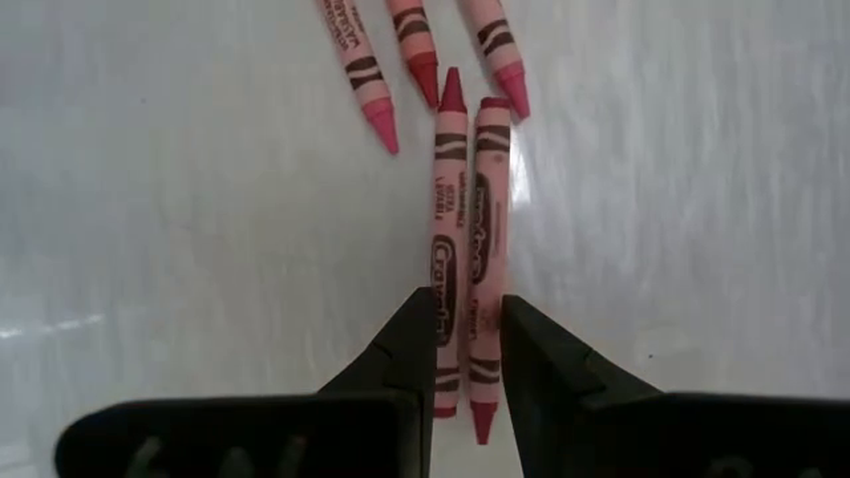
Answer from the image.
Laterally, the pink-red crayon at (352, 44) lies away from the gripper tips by 1.3 in left.
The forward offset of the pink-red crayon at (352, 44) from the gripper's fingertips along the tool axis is 1.5 in.
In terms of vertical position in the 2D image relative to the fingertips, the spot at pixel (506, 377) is further down.
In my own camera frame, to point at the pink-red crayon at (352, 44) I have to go up.
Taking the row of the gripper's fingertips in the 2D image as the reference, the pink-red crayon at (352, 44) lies above it.
